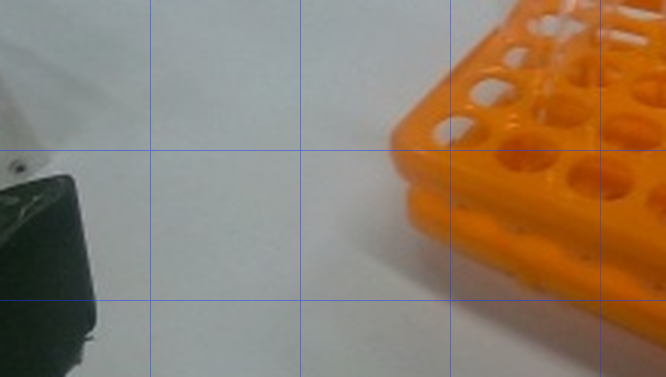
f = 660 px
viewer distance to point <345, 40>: 0.340 m
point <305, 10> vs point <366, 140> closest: point <366, 140>
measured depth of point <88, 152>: 0.308 m
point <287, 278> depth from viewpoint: 0.234 m
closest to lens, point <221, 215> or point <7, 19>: point <221, 215>
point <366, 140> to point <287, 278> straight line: 0.077 m
